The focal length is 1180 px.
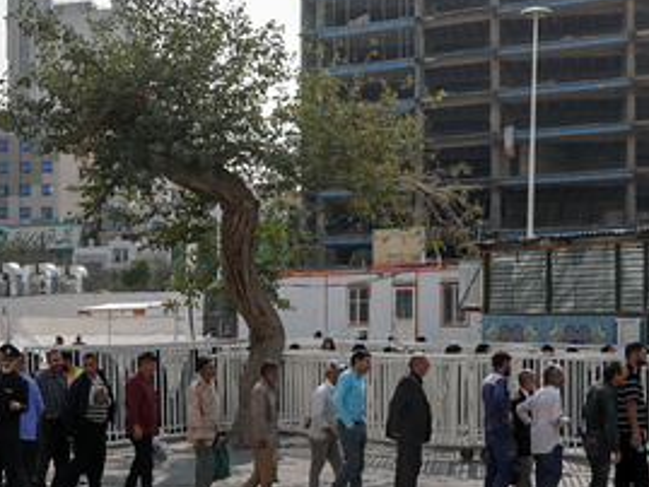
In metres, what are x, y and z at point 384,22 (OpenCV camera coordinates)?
(3.95, -14.40, 77.66)

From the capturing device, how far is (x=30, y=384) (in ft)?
41.6

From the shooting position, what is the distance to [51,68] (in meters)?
17.2

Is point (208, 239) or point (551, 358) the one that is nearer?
point (551, 358)

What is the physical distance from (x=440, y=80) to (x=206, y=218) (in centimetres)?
5871

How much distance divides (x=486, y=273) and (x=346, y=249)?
50155 mm

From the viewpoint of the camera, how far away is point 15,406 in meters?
12.2

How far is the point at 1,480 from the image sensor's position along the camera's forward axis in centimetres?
1382

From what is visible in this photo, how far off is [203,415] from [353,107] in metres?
7.21

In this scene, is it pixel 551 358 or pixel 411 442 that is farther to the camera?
pixel 551 358

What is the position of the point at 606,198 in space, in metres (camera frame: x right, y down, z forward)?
(17.31, -2.73, 72.38)

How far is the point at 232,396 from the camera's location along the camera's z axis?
18.9 m

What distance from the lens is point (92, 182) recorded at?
17.7 metres

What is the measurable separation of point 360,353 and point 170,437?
7.45 m

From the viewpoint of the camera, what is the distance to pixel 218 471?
46.4 ft

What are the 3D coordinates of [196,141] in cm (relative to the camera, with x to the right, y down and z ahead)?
(-177, -142, 1650)

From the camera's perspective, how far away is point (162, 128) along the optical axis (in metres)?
16.6

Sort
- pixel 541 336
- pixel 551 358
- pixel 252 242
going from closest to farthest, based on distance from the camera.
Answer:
1. pixel 551 358
2. pixel 252 242
3. pixel 541 336

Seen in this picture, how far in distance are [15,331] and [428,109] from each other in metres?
49.2

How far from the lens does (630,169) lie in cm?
6915

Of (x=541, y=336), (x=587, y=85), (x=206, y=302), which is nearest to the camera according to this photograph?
(x=541, y=336)

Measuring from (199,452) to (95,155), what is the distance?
5.90 m

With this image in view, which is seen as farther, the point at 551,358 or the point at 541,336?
the point at 541,336
